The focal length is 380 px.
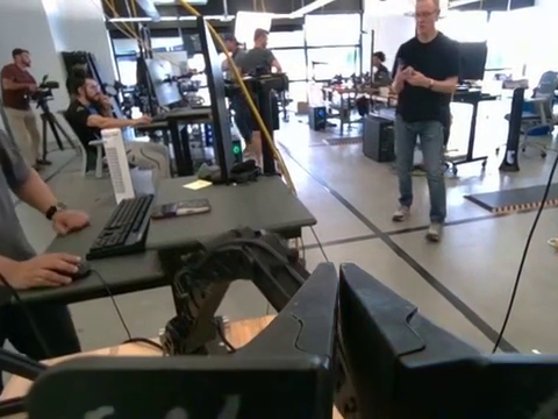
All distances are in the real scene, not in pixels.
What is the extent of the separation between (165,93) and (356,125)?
3581mm

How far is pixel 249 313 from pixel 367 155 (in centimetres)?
385.7

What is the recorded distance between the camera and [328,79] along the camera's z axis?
5571mm

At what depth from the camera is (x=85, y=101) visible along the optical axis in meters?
3.275

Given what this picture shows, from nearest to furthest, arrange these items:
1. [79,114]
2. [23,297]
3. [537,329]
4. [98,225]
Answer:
[23,297] < [98,225] < [537,329] < [79,114]

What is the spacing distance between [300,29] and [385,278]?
4.204 metres

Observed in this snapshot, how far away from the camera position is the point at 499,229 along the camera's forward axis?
3040 millimetres

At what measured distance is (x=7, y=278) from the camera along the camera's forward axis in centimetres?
91.4

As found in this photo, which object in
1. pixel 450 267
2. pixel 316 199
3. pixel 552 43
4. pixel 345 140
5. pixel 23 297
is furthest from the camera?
pixel 345 140

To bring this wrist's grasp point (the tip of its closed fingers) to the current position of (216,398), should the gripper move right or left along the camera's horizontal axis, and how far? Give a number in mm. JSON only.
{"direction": "left", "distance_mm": 24}

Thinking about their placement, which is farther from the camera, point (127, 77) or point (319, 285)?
point (127, 77)

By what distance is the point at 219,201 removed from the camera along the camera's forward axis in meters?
1.228

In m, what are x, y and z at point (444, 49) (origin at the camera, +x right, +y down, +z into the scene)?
(1.106, -1.066, 2.443)

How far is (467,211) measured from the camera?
3441 mm

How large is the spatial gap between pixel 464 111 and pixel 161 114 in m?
3.749

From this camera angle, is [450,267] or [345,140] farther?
[345,140]

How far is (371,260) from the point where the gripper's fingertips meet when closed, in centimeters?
274.9

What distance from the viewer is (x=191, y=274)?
1.688ft

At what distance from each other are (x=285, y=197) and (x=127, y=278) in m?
0.518

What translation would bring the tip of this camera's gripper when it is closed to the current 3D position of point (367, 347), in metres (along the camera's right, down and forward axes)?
(0.000, 0.008, -0.034)

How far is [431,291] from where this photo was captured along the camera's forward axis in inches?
91.99

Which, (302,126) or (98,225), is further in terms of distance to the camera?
(302,126)

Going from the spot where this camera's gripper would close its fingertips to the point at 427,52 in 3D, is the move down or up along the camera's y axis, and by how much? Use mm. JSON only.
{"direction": "up", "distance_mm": 1073}

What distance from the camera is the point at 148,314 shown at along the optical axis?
225.4cm

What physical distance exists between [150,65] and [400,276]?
2781 mm

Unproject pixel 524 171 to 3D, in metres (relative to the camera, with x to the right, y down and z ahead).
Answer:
(2.958, -0.455, 4.331)

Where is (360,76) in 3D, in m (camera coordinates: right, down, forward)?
(1.195, -1.932, 5.422)
